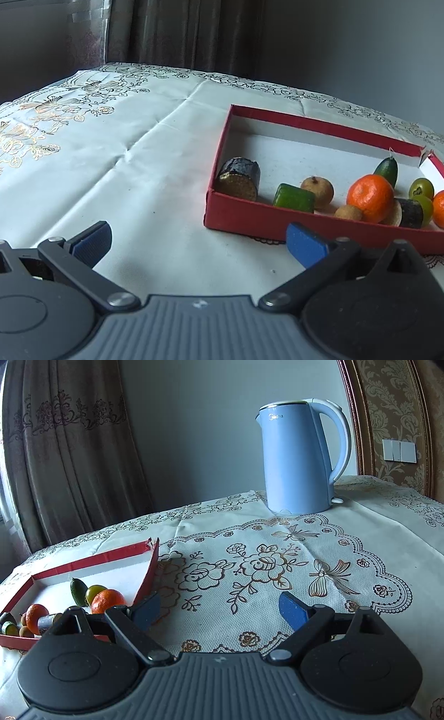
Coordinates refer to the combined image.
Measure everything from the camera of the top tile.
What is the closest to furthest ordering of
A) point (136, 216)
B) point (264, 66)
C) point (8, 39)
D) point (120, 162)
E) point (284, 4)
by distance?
1. point (136, 216)
2. point (120, 162)
3. point (8, 39)
4. point (284, 4)
5. point (264, 66)

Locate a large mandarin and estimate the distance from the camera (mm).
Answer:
(369,198), 195 mm

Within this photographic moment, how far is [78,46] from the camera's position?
0.606 metres

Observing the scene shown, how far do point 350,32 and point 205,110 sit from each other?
3.133 ft

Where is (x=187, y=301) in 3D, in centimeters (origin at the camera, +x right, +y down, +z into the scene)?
(-0.8, 3.1, 6.3)

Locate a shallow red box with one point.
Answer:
(325, 229)

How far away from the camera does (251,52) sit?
1.212m

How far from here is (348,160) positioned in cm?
31.2

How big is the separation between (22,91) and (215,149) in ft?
2.266

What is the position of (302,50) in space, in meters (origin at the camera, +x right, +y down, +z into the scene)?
(0.385, -0.591, 1.085)

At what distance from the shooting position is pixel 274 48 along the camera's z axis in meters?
1.157

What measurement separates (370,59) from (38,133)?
1.172 meters

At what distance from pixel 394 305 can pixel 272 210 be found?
4.69 inches

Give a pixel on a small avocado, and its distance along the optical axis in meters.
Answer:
(386, 169), 0.254 meters

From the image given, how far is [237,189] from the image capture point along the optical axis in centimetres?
19.6

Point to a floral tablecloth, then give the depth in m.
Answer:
(82, 165), 0.227 m

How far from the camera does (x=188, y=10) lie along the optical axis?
749mm

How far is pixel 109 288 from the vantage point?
0.067 m

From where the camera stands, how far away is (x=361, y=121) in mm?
482

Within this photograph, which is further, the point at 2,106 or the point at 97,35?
the point at 97,35

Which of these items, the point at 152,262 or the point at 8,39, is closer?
the point at 152,262

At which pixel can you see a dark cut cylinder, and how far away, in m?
(238, 179), 0.193 m
